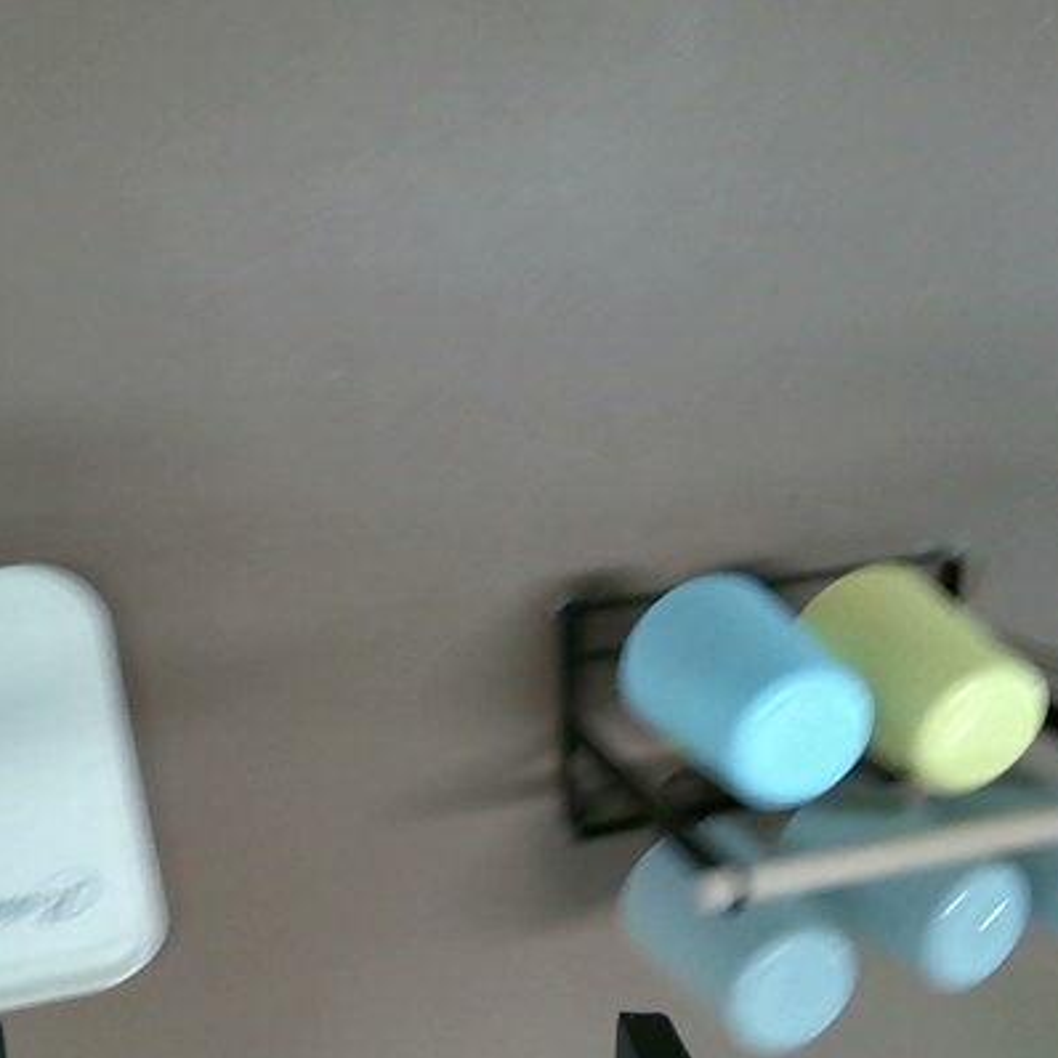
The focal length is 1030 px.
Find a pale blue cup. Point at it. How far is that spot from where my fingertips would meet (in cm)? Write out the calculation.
Where the fingertips would meet: at (318, 1036), depth: about 16.4 cm
Pale blue cup: at (727, 676), depth: about 39.9 cm
Ahead = object depth - fingertip depth = 39.9 - 16.4 = 23.5 cm
Right of the fingertips: about 14.4 cm
Down from the fingertips: about -5.1 cm
Straight-line distance = sqrt(ahead^2 + right^2 + down^2) = sqrt(23.5^2 + 14.4^2 + (-5.1)^2) = 28.0 cm
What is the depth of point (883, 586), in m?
0.446
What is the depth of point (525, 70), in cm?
44.5
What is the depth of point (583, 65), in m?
0.449
